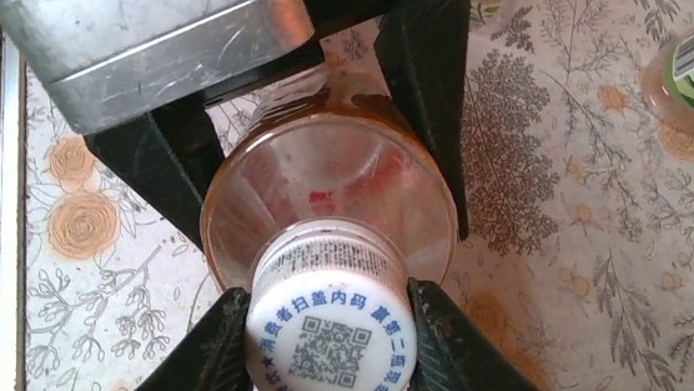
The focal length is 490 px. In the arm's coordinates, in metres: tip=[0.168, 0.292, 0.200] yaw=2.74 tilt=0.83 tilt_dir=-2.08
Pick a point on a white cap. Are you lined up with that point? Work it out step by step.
White cap: at (330, 341)
Where the gripper would land if lowered vertically: (327, 308)
Offset right in the image ≈ -0.001 m
Offset up in the image ≈ -0.005 m
Image right, in the arm's axes = (cos(yaw), sin(yaw)) = (cos(2.74), sin(2.74)) = (-0.920, 0.391)
Image up, in the arm's axes = (-sin(yaw), cos(yaw)) = (-0.391, -0.920)
Move = offset right × image right + offset up × image up = -0.001 × (-0.920, 0.391) + (-0.005) × (-0.391, -0.920) = (0.003, 0.004) m
Goal = tip + move = (0.168, 0.292) + (0.003, 0.004) = (0.171, 0.296) m
Distance to move = √(0.003² + 0.004²) = 0.005 m
Lined up (within 0.02 m)? 0.005 < 0.02, so yes
